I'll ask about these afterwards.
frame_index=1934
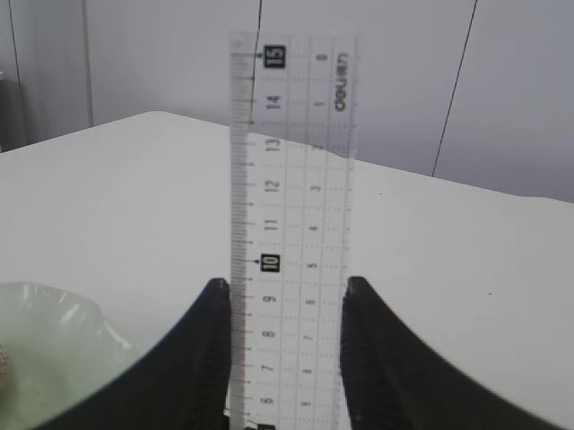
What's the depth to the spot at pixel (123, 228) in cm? 53.3 cm.
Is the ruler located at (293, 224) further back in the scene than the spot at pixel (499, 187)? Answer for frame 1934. Nope.
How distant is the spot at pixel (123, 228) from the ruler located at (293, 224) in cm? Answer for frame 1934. 47.2 cm.
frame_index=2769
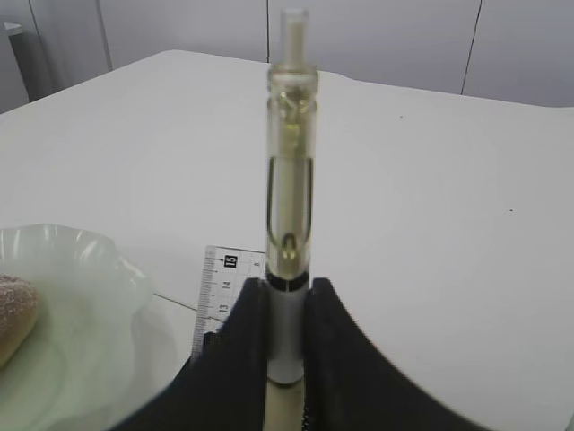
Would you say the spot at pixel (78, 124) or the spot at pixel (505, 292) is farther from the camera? The spot at pixel (78, 124).
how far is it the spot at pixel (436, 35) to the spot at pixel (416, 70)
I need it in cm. 7.0 cm.
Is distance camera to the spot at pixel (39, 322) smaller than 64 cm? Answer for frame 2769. Yep.
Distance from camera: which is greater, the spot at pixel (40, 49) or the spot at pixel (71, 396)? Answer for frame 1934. The spot at pixel (40, 49).
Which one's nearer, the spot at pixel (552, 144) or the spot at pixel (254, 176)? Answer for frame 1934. The spot at pixel (254, 176).
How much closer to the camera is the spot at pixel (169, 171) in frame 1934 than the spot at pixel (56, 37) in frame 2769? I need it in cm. 58.8 cm.
